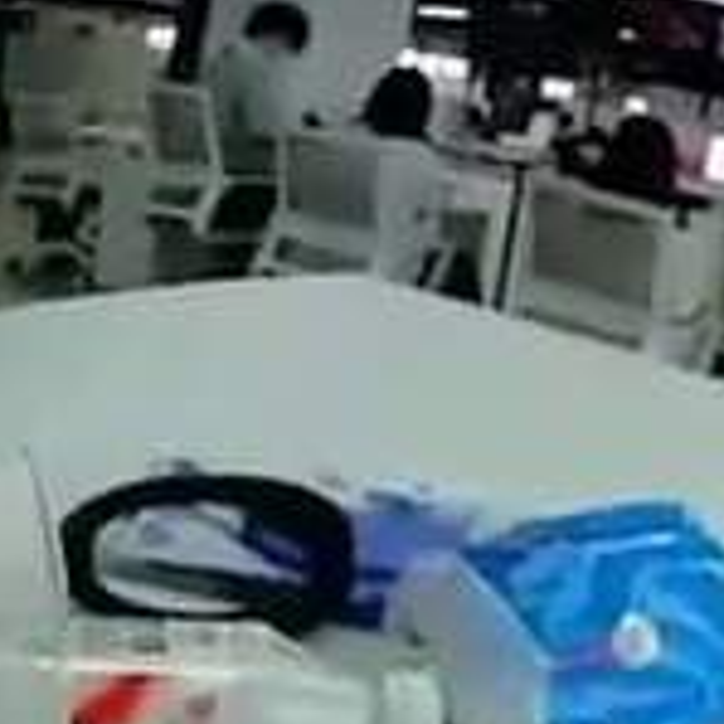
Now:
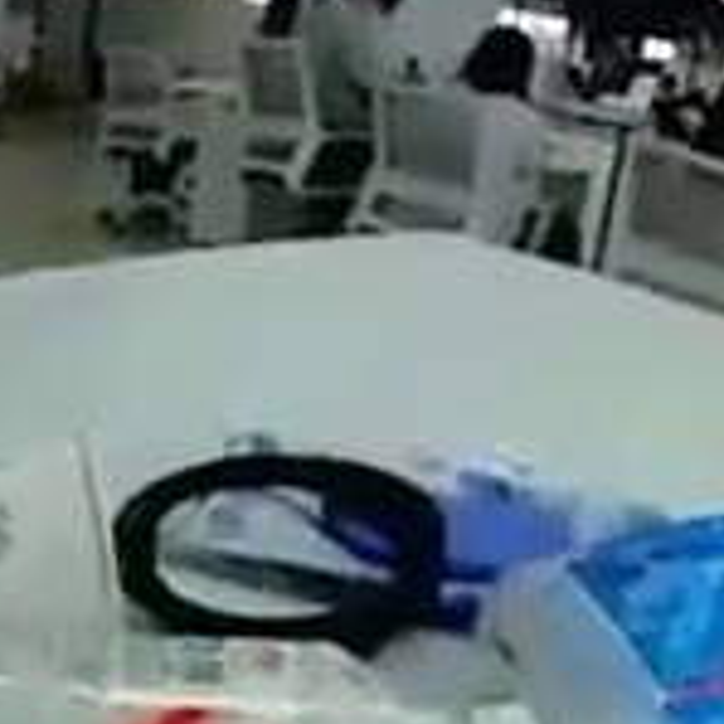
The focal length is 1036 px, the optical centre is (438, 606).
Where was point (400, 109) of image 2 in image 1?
[302, 153]
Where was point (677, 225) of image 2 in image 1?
[575, 262]
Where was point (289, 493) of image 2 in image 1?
[211, 509]
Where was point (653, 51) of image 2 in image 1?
[552, 89]
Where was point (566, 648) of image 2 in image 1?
[463, 629]
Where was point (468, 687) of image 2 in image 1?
[380, 659]
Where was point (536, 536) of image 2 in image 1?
[436, 540]
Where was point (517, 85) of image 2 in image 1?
[416, 126]
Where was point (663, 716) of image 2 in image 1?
[548, 681]
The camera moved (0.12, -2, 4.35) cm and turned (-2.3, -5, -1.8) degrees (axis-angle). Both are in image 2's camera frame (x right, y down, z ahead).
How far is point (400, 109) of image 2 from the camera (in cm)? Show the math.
In image 1: (302, 153)
Lens distortion: too large to triangulate
Depth: about 318.4 cm
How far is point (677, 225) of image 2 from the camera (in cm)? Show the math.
In image 1: (575, 262)
Lens distortion: too large to triangulate
Depth: about 268.4 cm
